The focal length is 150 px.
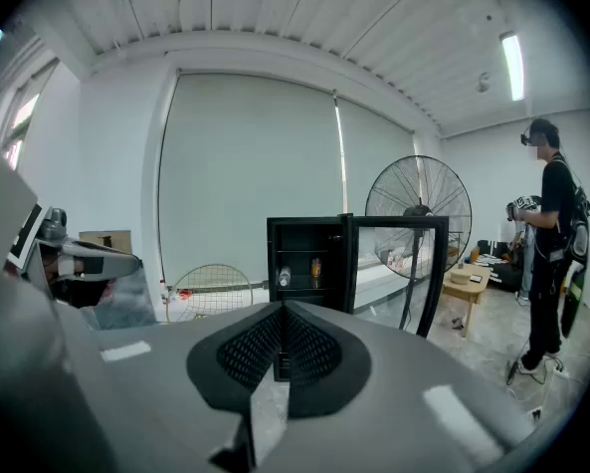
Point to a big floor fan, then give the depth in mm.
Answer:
[418, 212], 813 mm

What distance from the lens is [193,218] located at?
1025 millimetres

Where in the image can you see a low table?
[471,276]

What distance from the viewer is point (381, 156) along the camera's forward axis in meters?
1.666

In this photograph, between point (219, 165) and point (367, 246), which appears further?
point (219, 165)

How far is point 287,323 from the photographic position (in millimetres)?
100

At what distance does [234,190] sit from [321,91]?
1.531m

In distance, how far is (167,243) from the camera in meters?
0.965

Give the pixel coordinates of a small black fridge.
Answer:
[311,261]

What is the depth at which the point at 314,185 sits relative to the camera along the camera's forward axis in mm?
1359

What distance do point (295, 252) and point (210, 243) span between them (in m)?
0.698

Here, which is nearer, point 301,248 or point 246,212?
point 301,248

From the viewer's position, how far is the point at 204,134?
3.156 ft

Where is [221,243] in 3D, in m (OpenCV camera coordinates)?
(-0.590, 0.060, 1.126)

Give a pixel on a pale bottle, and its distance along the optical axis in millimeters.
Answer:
[284,276], 816 millimeters

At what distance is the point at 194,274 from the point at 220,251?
0.299 meters

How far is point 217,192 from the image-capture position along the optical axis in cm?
106.9

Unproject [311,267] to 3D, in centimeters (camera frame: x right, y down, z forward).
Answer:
(11.0, 20.0, 96.5)

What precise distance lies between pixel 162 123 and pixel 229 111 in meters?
0.591

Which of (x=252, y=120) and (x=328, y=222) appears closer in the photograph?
(x=328, y=222)

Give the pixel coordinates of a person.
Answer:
(551, 238)

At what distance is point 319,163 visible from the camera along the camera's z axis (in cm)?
135.7
